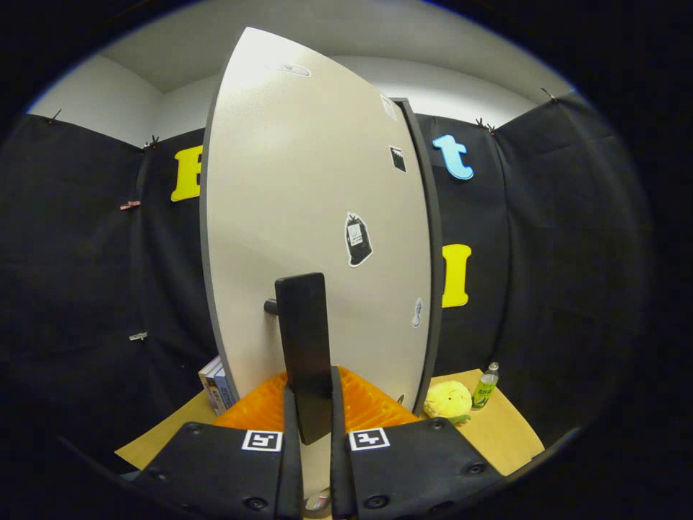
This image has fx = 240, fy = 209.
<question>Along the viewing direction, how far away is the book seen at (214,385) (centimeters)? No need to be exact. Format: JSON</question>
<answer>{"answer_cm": 49}</answer>
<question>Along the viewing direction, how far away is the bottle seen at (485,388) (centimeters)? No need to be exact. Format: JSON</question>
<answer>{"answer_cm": 54}</answer>
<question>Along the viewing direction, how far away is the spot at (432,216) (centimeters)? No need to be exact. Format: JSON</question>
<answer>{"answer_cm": 40}</answer>
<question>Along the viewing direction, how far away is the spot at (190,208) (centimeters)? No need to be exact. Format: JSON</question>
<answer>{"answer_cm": 83}</answer>
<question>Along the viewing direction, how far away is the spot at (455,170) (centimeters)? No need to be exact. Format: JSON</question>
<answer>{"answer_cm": 97}</answer>
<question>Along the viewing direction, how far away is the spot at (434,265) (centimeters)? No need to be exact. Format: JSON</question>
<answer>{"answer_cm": 41}</answer>
